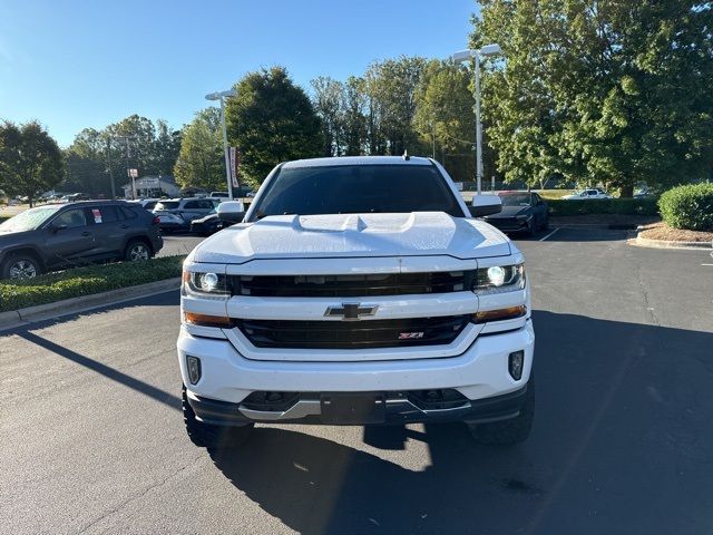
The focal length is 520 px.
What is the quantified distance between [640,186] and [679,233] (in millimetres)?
22646

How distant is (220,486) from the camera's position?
3.17 metres

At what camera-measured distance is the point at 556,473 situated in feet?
10.5

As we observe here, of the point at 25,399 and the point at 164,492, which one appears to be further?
the point at 25,399

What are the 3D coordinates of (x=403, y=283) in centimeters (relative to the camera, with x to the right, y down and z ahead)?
(25, 9, 276)

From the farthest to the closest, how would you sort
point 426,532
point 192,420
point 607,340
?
point 607,340
point 192,420
point 426,532

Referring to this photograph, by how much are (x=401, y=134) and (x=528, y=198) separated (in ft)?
124

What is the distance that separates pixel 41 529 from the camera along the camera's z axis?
111 inches

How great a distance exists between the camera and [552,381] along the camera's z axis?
182 inches

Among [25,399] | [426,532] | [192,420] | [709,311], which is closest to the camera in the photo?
[426,532]

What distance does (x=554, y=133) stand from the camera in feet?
73.6

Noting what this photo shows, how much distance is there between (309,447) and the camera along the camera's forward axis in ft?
11.8

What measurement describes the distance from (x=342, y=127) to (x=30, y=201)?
2667 cm

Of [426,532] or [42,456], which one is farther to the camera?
[42,456]

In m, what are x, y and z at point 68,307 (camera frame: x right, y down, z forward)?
(-4.63, 0.64, 8.37)

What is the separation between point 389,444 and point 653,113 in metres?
20.0

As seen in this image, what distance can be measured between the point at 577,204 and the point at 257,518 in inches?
877

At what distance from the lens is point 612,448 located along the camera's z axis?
3.46 metres

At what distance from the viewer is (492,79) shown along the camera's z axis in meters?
24.9

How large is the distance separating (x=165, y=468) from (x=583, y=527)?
8.24 ft

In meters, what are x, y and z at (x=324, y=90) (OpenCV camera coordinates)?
(-2.96, -16.47, 48.53)

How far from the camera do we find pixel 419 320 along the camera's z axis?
2762mm

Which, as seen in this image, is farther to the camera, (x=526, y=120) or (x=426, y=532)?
(x=526, y=120)
